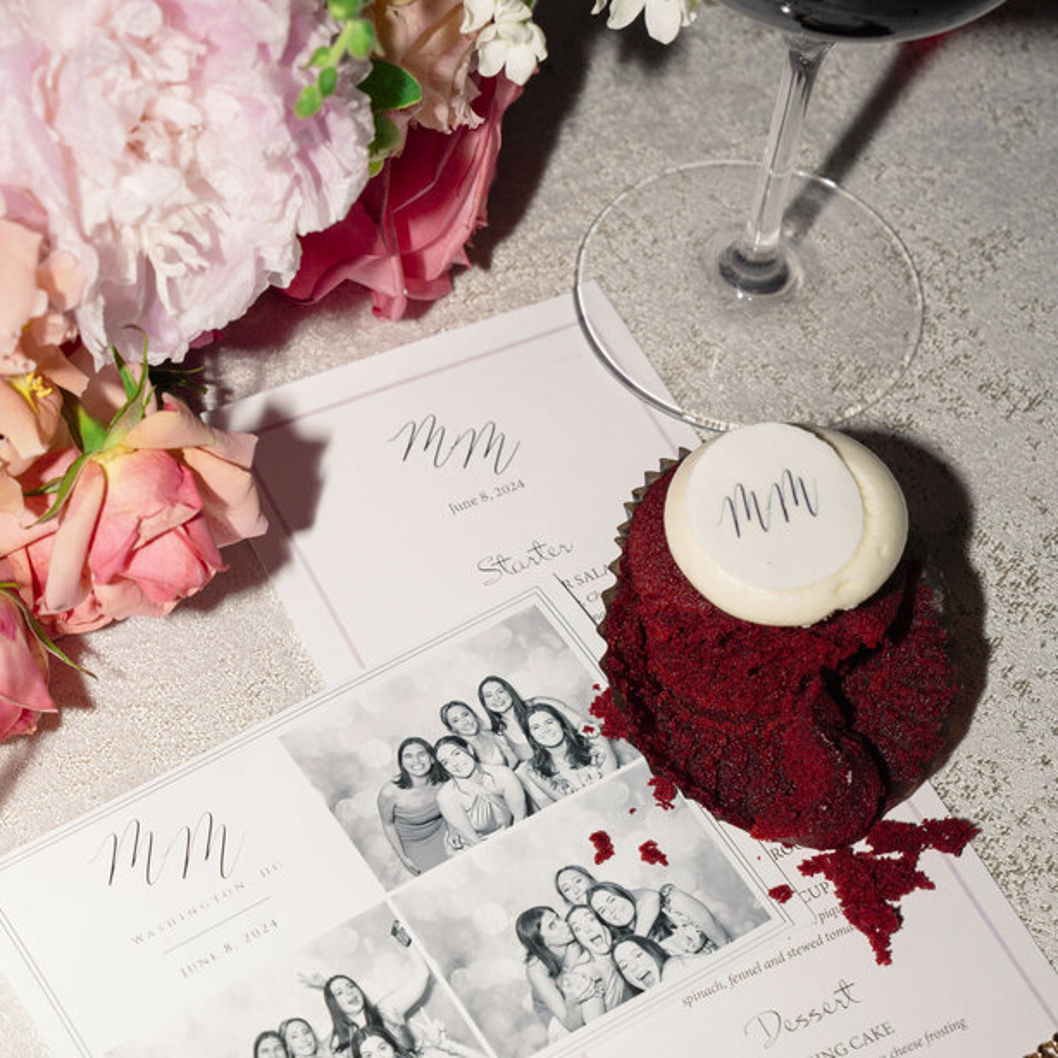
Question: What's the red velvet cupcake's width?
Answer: Probably around 77 millimeters.

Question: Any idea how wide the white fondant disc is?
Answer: About 54 millimeters across.

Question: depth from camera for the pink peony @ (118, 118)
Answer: It's roughly 550 millimeters from the lens.

